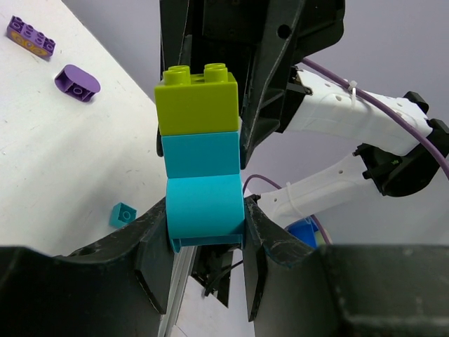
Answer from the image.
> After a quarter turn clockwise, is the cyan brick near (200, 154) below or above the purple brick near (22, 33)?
below
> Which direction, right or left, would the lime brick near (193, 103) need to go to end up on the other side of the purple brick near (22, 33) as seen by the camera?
left
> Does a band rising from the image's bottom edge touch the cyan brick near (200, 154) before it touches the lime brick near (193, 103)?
yes
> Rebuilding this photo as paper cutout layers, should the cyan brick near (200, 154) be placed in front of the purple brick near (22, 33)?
yes
